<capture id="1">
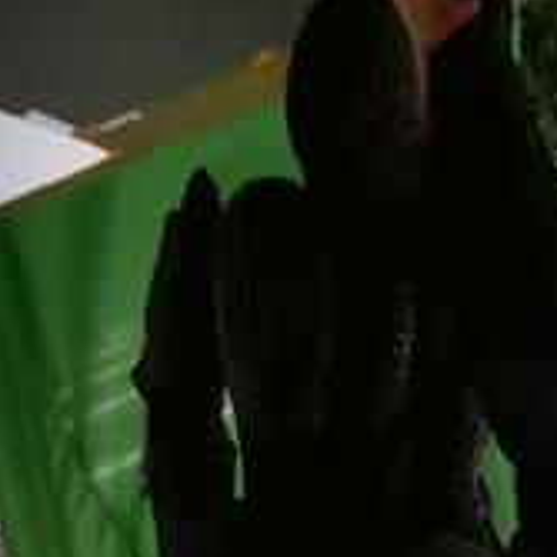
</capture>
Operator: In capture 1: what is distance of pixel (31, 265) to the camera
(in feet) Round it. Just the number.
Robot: 4
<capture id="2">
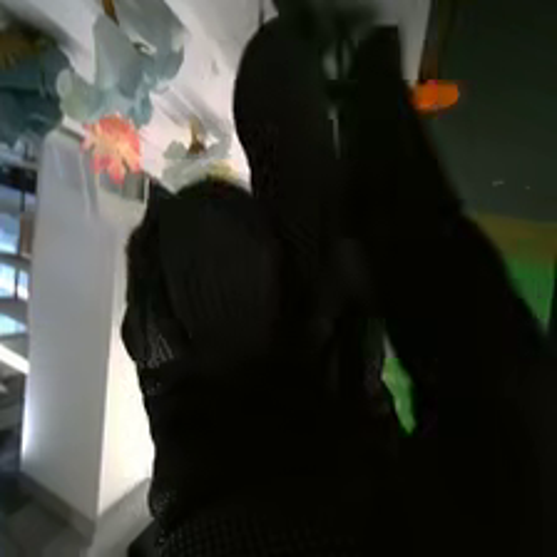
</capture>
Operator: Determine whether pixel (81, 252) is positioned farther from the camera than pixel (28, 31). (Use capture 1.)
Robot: Yes.
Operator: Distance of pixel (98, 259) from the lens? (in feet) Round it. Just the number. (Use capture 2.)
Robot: 8
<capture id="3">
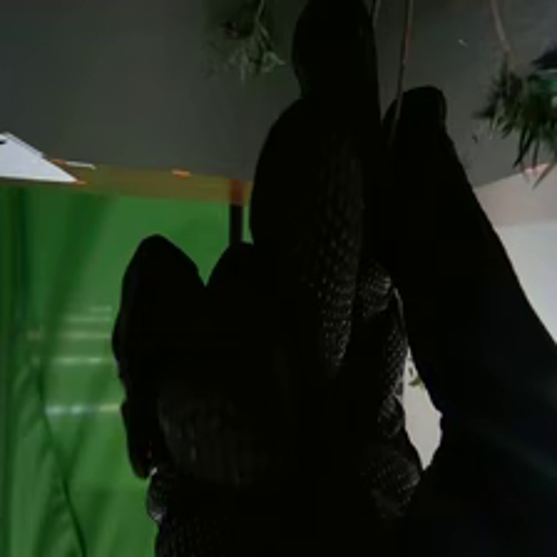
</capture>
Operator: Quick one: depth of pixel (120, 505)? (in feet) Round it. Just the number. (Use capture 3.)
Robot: 4
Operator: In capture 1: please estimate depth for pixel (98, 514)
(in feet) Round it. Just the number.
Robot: 4
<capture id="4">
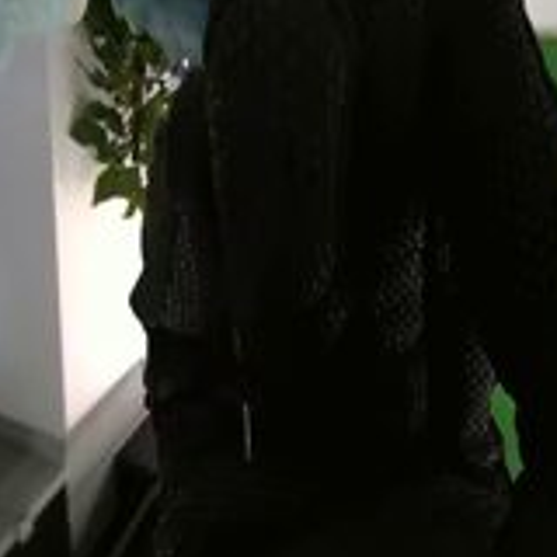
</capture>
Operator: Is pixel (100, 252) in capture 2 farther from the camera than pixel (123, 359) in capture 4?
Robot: No.
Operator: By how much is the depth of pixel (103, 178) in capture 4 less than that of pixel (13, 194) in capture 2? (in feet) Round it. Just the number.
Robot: 3
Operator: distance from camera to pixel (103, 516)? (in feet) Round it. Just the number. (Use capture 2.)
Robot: 9
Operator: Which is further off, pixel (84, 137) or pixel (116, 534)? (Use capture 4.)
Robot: pixel (116, 534)
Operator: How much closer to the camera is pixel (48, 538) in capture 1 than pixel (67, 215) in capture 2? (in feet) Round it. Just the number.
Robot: 4
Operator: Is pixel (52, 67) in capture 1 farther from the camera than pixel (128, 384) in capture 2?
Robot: No.
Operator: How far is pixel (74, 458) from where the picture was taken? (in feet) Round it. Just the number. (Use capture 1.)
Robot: 4
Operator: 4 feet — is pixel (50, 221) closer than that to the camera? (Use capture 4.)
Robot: No.
